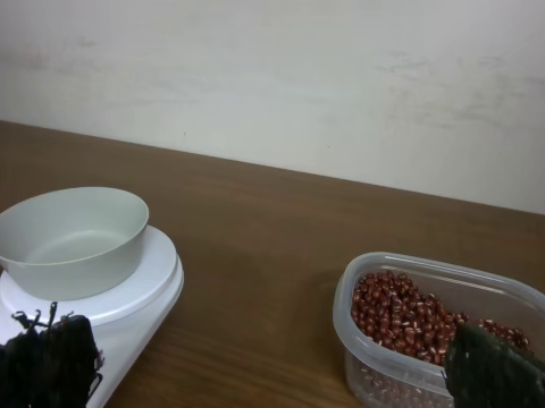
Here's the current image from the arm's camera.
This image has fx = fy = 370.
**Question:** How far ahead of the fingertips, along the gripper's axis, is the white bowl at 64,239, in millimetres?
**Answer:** The white bowl at 64,239: 229 mm.

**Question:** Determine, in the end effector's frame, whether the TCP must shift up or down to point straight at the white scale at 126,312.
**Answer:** You'd move down.

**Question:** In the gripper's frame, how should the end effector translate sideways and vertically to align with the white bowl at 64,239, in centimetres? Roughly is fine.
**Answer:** Shift 20 cm left and 10 cm down.

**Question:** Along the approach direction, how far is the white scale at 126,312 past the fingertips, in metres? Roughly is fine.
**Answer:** Roughly 0.15 m.

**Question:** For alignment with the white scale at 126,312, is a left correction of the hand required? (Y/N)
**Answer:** Y

